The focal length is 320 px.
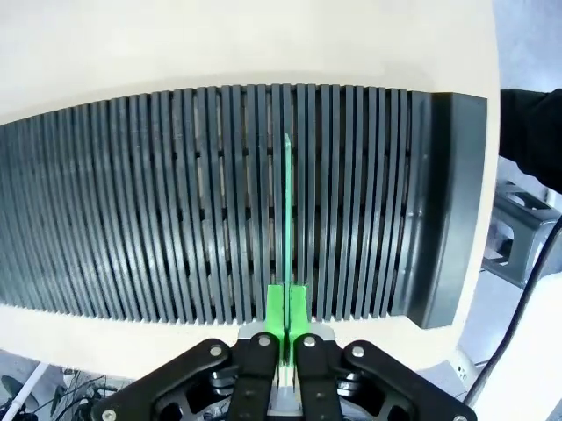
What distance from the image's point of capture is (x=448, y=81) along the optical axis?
0.672 feet

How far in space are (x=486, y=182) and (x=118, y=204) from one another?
29.8 centimetres

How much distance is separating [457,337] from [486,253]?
1.189 m

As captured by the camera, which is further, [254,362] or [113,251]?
[113,251]

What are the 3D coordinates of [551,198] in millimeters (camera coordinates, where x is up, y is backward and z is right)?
(106, -1175, 1385)

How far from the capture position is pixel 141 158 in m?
0.197

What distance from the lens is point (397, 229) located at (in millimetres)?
216

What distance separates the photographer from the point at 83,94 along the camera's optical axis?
197 mm

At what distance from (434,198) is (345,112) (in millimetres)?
85

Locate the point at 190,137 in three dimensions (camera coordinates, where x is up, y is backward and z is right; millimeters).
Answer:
(53, -193, -58)

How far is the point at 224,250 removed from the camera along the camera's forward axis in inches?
8.63

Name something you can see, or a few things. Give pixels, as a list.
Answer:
- thin green BCB [288, 211]

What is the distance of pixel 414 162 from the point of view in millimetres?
201

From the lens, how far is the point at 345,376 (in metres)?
0.093

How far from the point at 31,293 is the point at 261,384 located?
275 mm

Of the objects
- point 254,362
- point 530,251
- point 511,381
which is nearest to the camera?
point 254,362

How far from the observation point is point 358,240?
0.222 m

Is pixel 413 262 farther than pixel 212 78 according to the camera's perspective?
Yes
